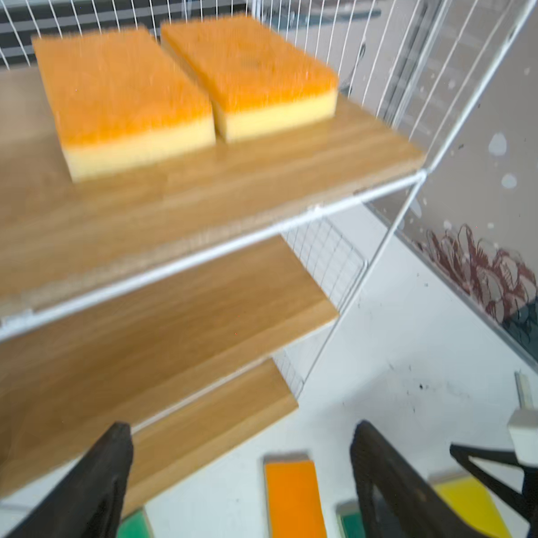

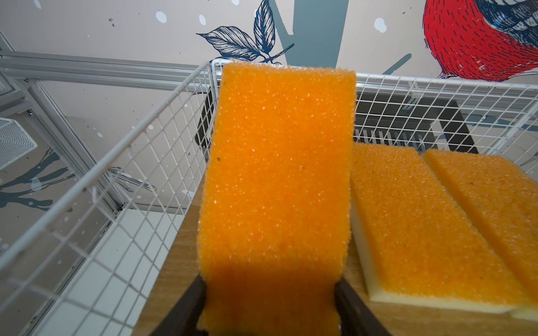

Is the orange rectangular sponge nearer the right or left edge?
right
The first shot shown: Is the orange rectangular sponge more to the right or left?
left
